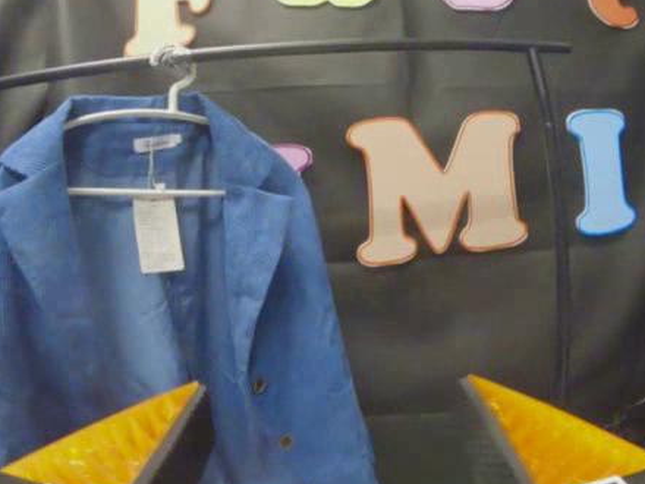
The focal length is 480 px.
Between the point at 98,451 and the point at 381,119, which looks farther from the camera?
the point at 381,119

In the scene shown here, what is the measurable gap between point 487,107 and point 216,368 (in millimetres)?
751

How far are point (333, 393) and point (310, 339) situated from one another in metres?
0.099

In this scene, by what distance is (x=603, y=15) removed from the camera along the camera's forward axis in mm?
898

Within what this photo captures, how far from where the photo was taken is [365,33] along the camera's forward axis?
90.5 cm

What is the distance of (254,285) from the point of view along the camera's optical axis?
50.9 centimetres

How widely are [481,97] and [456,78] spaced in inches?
2.71

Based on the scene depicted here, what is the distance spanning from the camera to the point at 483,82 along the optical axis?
0.886m

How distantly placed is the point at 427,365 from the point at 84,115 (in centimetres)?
78.0

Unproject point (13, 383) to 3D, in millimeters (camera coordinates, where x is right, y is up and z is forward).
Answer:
(-261, -145, 322)

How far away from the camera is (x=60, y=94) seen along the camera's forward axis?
79.2cm

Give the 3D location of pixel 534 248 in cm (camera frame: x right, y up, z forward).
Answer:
(43.4, -2.3, 89.7)

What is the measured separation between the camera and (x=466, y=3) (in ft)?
2.993

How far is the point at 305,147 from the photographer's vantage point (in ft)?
2.893

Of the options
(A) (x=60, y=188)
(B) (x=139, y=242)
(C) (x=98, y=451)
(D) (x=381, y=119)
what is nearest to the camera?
(C) (x=98, y=451)

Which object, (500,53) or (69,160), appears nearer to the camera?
(69,160)

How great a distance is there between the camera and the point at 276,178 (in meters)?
0.554

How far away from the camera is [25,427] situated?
12.64 inches

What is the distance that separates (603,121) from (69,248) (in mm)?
1031

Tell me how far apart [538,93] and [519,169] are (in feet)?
1.186

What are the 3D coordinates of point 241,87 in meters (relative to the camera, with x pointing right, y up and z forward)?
(-0.165, 0.348, 0.882)

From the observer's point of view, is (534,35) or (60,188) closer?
(60,188)

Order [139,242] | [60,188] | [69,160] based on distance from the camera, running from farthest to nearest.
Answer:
[139,242] > [69,160] > [60,188]
